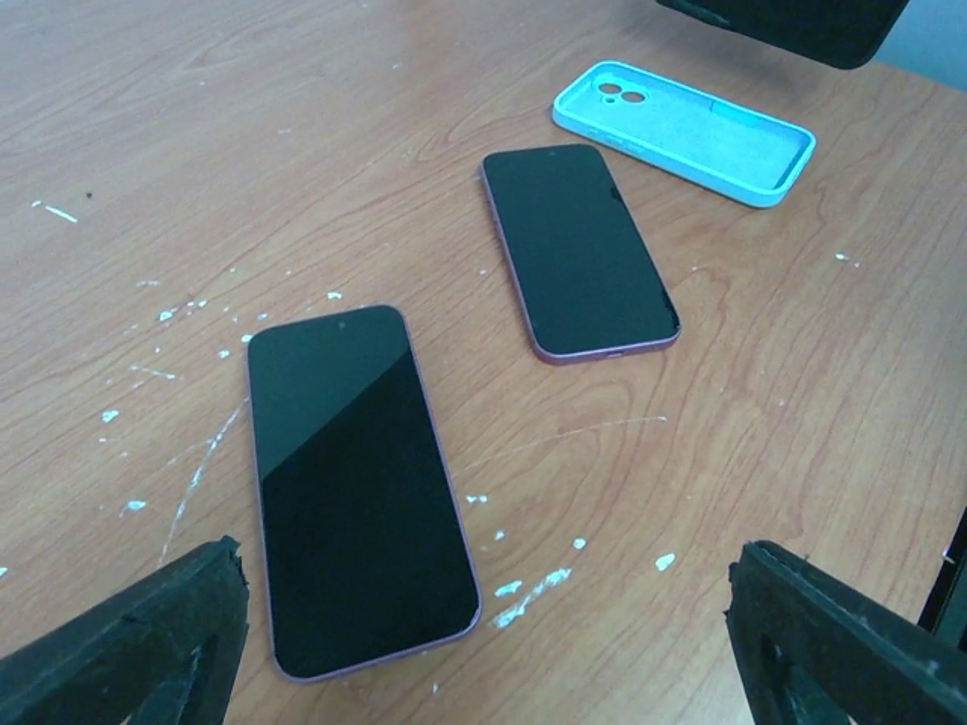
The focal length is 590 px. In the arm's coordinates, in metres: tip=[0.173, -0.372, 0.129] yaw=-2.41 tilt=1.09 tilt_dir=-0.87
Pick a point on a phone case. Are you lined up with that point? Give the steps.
Phone case: at (733, 150)
Spot straight below the gripper: (467, 697)
Gap right in the image ≈ 0.157 m
Gap up in the image ≈ 0.292 m
Image right, in the arm's axes = (cos(yaw), sin(yaw)) = (cos(-2.41), sin(-2.41)) = (-0.744, -0.668)
Image up, in the arm's axes = (-sin(yaw), cos(yaw)) = (0.668, -0.744)
Move = gap right × image right + gap up × image up = 0.157 × (-0.744, -0.668) + 0.292 × (0.668, -0.744) = (0.078, -0.322) m
Goal = tip + move = (0.173, -0.372) + (0.078, -0.322) = (0.251, -0.694) m
Length of the move = √(0.078² + (-0.322)²) = 0.331 m
Lined up (within 0.02 m)? 0.331 ≥ 0.02, so no
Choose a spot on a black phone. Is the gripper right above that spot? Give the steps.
Black phone: at (370, 574)
Spot straight below the gripper: (467, 697)
Gap right in the image ≈ -0.034 m
Gap up in the image ≈ 0.037 m
Image right, in the arm's axes = (cos(yaw), sin(yaw)) = (cos(-2.41), sin(-2.41)) = (-0.744, -0.668)
Image up, in the arm's axes = (-sin(yaw), cos(yaw)) = (0.668, -0.744)
Move = gap right × image right + gap up × image up = -0.034 × (-0.744, -0.668) + 0.037 × (0.668, -0.744) = (0.050, -0.005) m
Goal = tip + move = (0.173, -0.372) + (0.050, -0.005) = (0.223, -0.377) m
Length of the move = √(0.050² + (-0.005)²) = 0.050 m
Lined up (within 0.02 m)? 0.050 ≥ 0.02, so no
